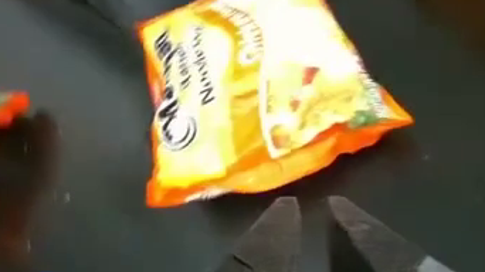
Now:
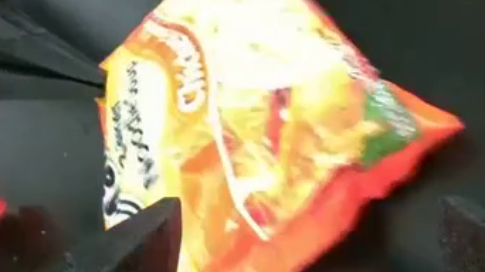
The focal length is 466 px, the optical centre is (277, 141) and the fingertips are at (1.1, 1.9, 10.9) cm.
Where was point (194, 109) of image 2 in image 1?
[252, 63]
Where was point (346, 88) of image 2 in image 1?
[353, 78]
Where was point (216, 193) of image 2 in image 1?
[252, 119]
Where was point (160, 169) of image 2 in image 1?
[217, 95]
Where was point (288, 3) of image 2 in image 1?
[326, 18]
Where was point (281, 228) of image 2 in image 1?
[287, 153]
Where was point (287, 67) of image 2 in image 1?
[319, 55]
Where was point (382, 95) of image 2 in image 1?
[372, 90]
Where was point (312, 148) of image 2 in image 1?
[322, 107]
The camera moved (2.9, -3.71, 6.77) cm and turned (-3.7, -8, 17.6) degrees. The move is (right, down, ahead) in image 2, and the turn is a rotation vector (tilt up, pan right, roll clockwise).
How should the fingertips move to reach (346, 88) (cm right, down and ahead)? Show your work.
In image 1: (353, 78)
Lens distortion: small
With the camera's turn undone = (353, 78) rotated by (3.7, 8, -17.6) degrees = (393, 14)
Disparity in y = 14 - 88 = -74 px
Pixels from centre = 14 - 141 = -127 px
Depth = (focal length * move down - pixels from centre * move ahead) / disparity = (466 * (-3.71) - (-127) * 6.77) / (-74) = (-1728.86 - (-859.79)) / (-74) = -869.07 / (-74) = 11.7 cm
Right of the camera = (x - centre x) * depth / focal length = (346 - 277) * 11.7 / 466 = 1.7 cm
Down from the camera = (y - centre y) * depth / focal length = (88 - 141) * 11.7 / 466 = -1.3 cm
From the fingertips = (right, down, depth) - fingertips = (1.7, -1.3, 11.7) - (1.1, 1.9, 10.9) = (0.6, -3.2, 0.8) cm
Between the fingers? no
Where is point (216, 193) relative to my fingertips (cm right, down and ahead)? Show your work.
In image 1: (252, 119)
Lens distortion: small
With the camera's turn undone = (252, 119) rotated by (3.7, 8, -17.6) degrees = (306, 88)
Disparity in y = 88 - 193 = -105 px
Pixels from centre = 88 - 141 = -53 px
Depth = (focal length * move down - pixels from centre * move ahead) / disparity = (466 * (-3.71) - (-53) * 6.77) / (-105) = (-1728.86 - (-358.81)) / (-105) = -1370.05 / (-105) = 13.0 cm
Right of the camera = (x - centre x) * depth / focal length = (216 - 277) * 13.0 / 466 = -1.7 cm
Down from the camera = (y - centre y) * depth / focal length = (193 - 141) * 13.0 / 466 = 1.5 cm
From the fingertips = (right, down, depth) - fingertips = (-1.7, 1.5, 13.0) - (1.1, 1.9, 10.9) = (-2.8, -0.4, 2.1) cm
Between the fingers? no
